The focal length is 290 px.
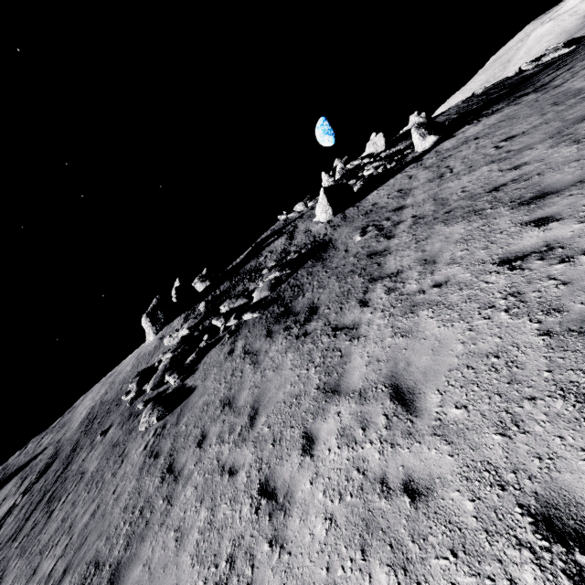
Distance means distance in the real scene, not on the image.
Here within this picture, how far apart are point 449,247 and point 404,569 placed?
637cm

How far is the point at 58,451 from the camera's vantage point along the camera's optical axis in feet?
49.5

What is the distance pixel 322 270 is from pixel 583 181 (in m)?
8.83

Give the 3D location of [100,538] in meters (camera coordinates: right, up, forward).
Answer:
(-4.79, -6.13, 7.28)

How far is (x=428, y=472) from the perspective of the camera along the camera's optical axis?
3.29 m

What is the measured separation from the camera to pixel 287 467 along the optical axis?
5.11m

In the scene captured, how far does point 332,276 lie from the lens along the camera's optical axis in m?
11.7

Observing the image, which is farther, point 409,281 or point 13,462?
point 13,462

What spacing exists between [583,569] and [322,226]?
59.8ft

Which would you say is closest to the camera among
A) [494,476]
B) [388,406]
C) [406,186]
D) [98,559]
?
[494,476]

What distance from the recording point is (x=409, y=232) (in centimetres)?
1009

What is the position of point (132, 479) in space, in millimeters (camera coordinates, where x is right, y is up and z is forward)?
(-4739, -5522, 8641)

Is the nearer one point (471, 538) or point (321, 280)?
point (471, 538)

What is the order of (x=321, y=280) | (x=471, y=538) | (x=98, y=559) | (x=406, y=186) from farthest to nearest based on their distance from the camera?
(x=406, y=186), (x=321, y=280), (x=98, y=559), (x=471, y=538)

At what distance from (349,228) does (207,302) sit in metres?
10.5

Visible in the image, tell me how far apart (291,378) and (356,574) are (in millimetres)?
4539

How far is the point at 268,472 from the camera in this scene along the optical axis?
5.33 m

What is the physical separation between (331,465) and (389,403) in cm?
130

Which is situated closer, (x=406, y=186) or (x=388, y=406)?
(x=388, y=406)

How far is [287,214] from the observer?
27594 millimetres

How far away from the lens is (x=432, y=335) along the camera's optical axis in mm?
5059

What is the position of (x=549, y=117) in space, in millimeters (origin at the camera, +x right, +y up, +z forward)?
(8728, 5938, 9922)

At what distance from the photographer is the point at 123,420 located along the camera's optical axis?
1313cm
